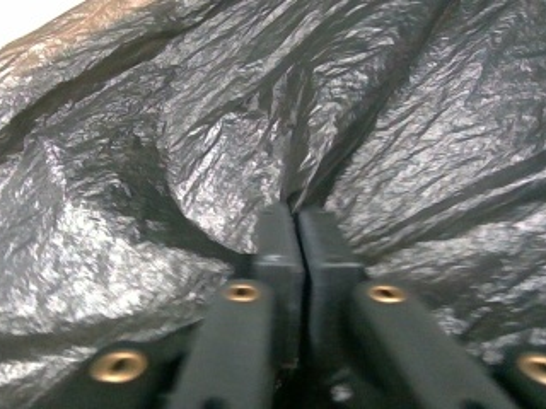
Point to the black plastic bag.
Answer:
[149,171]

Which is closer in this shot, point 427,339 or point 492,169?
point 427,339

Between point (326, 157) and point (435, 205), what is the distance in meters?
0.040

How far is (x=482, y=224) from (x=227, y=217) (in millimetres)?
82

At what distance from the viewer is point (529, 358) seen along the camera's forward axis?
57 millimetres

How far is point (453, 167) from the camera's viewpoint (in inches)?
5.31

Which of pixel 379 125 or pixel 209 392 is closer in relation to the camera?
pixel 209 392

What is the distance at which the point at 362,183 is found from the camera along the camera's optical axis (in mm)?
134

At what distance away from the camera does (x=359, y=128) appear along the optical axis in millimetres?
147

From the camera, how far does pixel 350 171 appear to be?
0.137m

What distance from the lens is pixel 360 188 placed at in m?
0.132

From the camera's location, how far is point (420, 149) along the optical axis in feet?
0.466

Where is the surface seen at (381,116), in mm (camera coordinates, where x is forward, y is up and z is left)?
(152, 35, -43)

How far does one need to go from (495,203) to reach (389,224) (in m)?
0.035

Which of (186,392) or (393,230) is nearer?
(186,392)

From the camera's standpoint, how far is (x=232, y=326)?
62 mm

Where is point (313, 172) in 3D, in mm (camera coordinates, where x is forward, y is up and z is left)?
(132, 11, -14)

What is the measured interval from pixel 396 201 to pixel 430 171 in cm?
1.9
